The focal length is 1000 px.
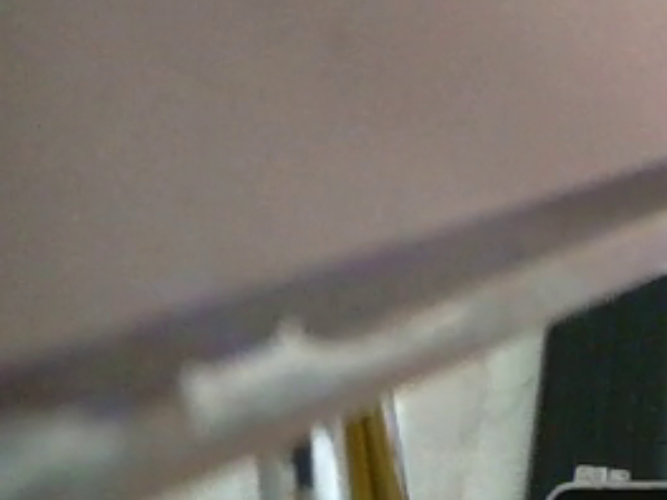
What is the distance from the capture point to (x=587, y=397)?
0.452m

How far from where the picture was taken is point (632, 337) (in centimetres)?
45.0

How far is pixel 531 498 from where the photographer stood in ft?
1.479

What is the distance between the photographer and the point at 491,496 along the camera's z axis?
410mm
